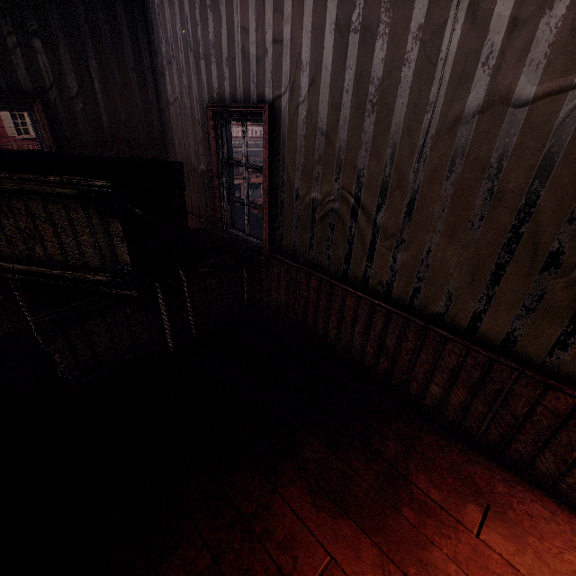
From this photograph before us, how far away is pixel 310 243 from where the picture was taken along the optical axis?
9.60ft

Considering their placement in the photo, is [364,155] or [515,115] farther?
[364,155]

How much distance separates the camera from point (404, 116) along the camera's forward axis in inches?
75.7

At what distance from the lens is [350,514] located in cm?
186

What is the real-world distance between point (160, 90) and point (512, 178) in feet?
14.4

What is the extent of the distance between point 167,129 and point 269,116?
2.32 m

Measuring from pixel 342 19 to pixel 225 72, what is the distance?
1.47 m

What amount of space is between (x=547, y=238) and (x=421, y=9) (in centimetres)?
151

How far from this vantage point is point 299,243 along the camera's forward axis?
304cm

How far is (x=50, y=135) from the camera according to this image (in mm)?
3398

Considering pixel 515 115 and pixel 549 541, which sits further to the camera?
pixel 549 541

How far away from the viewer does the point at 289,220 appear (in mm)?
3031

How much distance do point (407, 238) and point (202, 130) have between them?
292 centimetres

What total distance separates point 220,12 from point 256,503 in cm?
417

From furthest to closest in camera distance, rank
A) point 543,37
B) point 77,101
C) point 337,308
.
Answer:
point 77,101 > point 337,308 > point 543,37

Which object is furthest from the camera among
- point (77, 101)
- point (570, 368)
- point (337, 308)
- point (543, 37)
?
point (77, 101)

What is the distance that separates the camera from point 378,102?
201cm

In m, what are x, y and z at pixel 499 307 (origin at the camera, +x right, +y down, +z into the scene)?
(1.39, 0.13, 1.90)

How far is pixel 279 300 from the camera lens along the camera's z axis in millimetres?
3561

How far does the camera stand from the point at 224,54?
2.91 metres

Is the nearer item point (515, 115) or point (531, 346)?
point (515, 115)

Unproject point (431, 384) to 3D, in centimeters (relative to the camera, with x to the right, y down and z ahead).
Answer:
(120, 81, 241)

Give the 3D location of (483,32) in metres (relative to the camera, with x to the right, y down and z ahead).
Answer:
(1.03, -1.35, 1.52)
